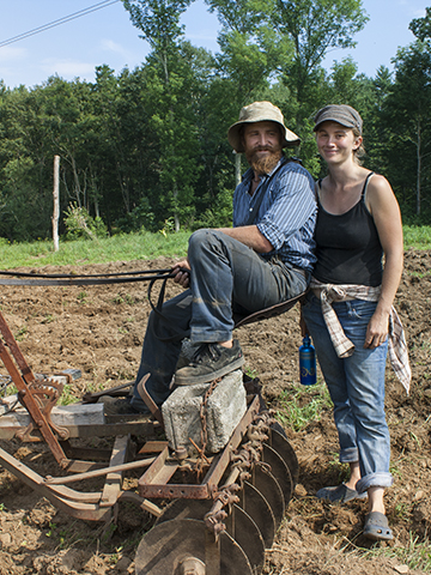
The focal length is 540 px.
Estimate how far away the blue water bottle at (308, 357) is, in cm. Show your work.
Edges: (306, 335), (308, 385)
Real size ≈ 30.8 cm
Apparent size = sqrt((308 - 306)^2 + (385 - 335)^2) = 50 px
Depth = focal length * real size / apparent size = 540 * 30.8 / 50 = 332.6 cm
